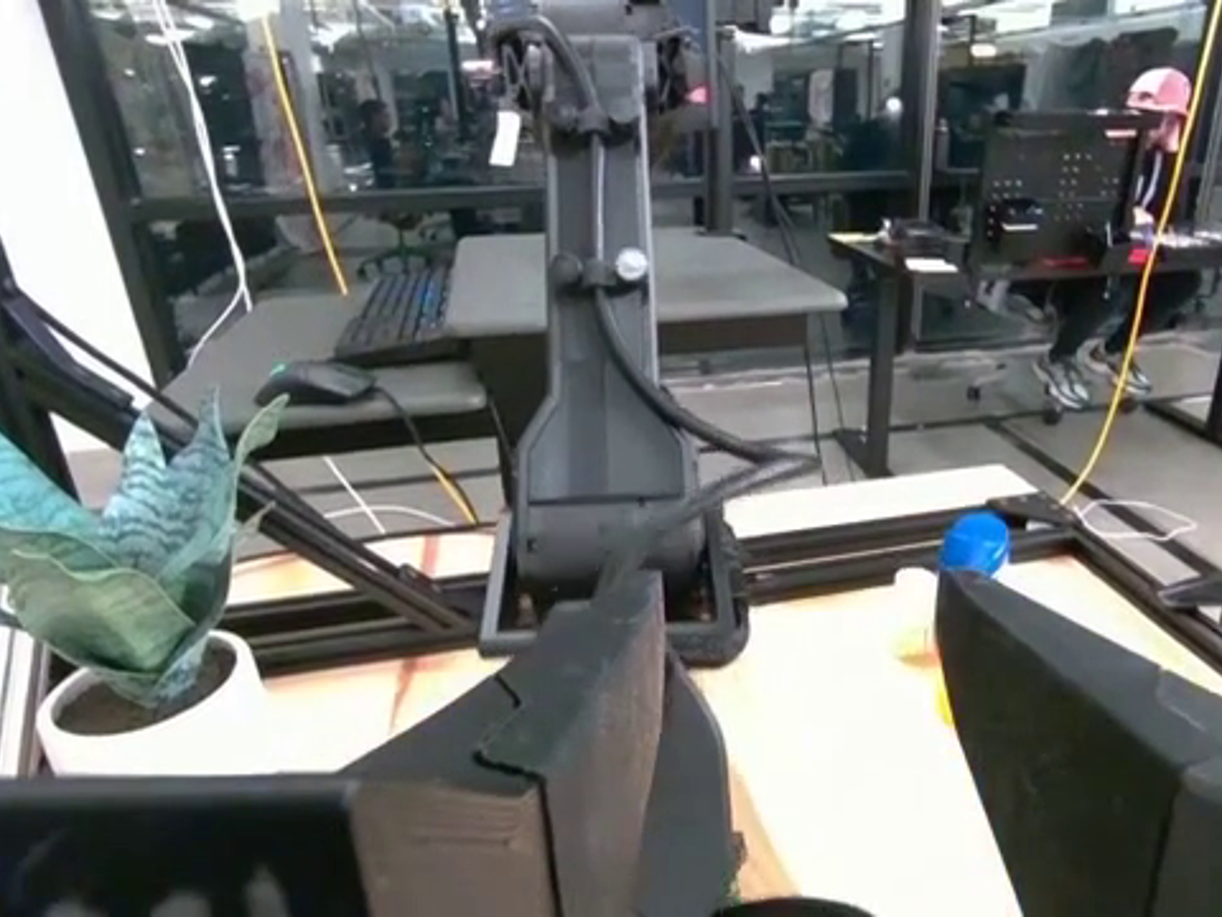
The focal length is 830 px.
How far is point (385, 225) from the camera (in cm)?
316.2
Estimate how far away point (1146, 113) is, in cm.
208.9
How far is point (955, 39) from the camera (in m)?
3.42
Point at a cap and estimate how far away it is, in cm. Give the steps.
Location: (978, 536)
Edge pixels: (944, 538), (1010, 546)
Size in pixels = √((1010 - 944)² + (546 - 538)²) = 66 px
Real size ≈ 4.2 cm
Distance from the camera = focal length × real size / size in pixels = 830 × 4.2 / 66 = 52.8 cm
